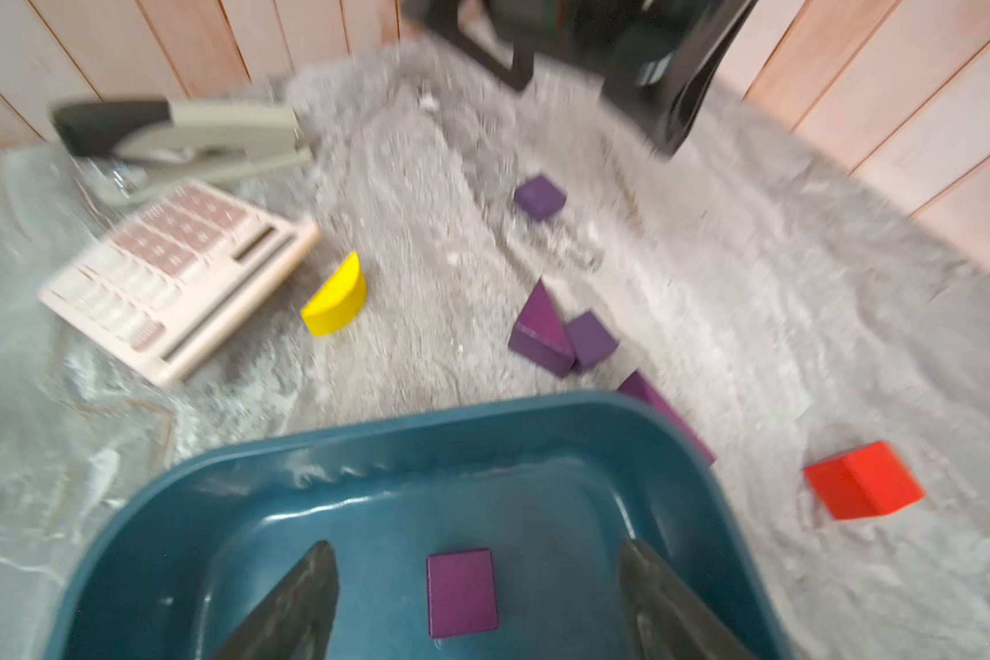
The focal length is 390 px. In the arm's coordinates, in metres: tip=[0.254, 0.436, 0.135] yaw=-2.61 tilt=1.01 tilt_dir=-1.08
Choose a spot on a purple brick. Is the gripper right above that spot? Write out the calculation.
Purple brick: at (459, 572)
Going straight down, the gripper lands at: (469, 576)
Offset right in the picture ≈ -0.004 m
Offset up in the picture ≈ 0.001 m
Picture right, in the arm's axes = (cos(yaw), sin(yaw)) = (cos(-2.61), sin(-2.61)) = (-0.862, -0.507)
Picture up, in the arm's axes = (-sin(yaw), cos(yaw)) = (0.507, -0.862)
Move = offset right × picture right + offset up × picture up = -0.004 × (-0.862, -0.507) + 0.001 × (0.507, -0.862) = (0.004, 0.001) m
Goal = tip + move = (0.254, 0.436) + (0.004, 0.001) = (0.258, 0.437) m
Length of the move = √(0.004² + 0.001²) = 0.004 m
Lined up (within 0.02 m)? 0.004 < 0.02, so yes
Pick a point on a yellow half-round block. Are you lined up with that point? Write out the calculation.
Yellow half-round block: at (336, 302)
Going straight down, the gripper lands at: (469, 576)
Offset right in the picture ≈ -0.084 m
Offset up in the picture ≈ 0.134 m
Picture right, in the arm's axes = (cos(yaw), sin(yaw)) = (cos(-2.61), sin(-2.61)) = (-0.862, -0.507)
Picture up, in the arm's axes = (-sin(yaw), cos(yaw)) = (0.507, -0.862)
Move = offset right × picture right + offset up × picture up = -0.084 × (-0.862, -0.507) + 0.134 × (0.507, -0.862) = (0.140, -0.073) m
Goal = tip + move = (0.254, 0.436) + (0.140, -0.073) = (0.394, 0.363) m
Length of the move = √(0.140² + (-0.073)²) = 0.158 m
Lined up (within 0.02 m)? 0.158 ≥ 0.02, so no
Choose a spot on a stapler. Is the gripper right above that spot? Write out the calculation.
Stapler: at (139, 146)
Going straight down, the gripper lands at: (469, 576)
Offset right in the picture ≈ -0.242 m
Offset up in the picture ≈ 0.248 m
Picture right, in the arm's axes = (cos(yaw), sin(yaw)) = (cos(-2.61), sin(-2.61)) = (-0.862, -0.507)
Picture up, in the arm's axes = (-sin(yaw), cos(yaw)) = (0.507, -0.862)
Move = offset right × picture right + offset up × picture up = -0.242 × (-0.862, -0.507) + 0.248 × (0.507, -0.862) = (0.334, -0.091) m
Goal = tip + move = (0.254, 0.436) + (0.334, -0.091) = (0.588, 0.345) m
Length of the move = √(0.334² + (-0.091)²) = 0.346 m
Lined up (within 0.02 m)? 0.346 ≥ 0.02, so no
